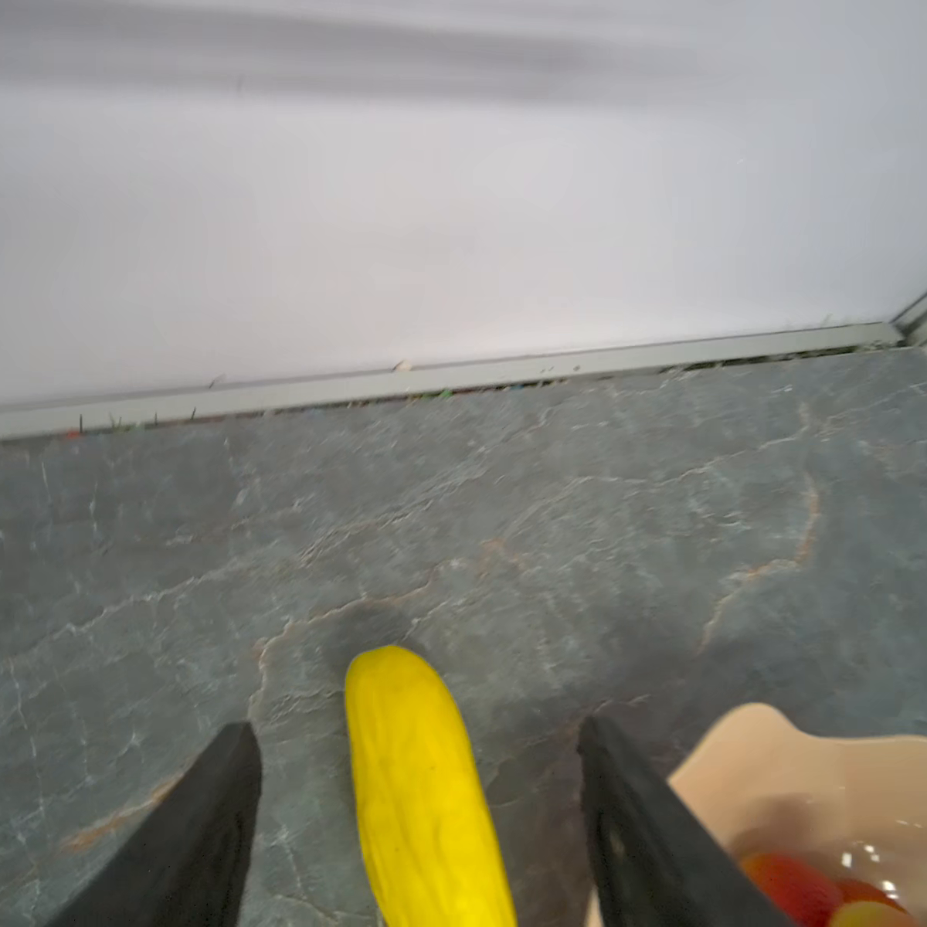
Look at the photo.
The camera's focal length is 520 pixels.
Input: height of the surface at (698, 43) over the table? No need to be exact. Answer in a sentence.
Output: Its height is 19 centimetres.
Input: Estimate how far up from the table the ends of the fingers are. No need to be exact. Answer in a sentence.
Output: I'd estimate 18 centimetres.
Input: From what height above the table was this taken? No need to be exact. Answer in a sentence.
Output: It's 29 centimetres up.
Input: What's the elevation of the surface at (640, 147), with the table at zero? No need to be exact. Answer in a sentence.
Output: Its height is 14 centimetres.
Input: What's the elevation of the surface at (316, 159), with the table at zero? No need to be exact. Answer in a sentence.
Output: It's 13 centimetres up.
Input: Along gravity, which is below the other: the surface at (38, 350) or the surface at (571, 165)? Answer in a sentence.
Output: The surface at (38, 350) is lower.
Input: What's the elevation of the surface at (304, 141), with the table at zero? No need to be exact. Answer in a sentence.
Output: Its height is 14 centimetres.
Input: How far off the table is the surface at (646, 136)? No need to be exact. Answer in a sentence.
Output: Its height is 15 centimetres.
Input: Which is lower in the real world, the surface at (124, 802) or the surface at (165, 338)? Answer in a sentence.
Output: It's the surface at (124, 802).
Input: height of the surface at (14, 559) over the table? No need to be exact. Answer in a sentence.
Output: Its height is 0 centimetres.
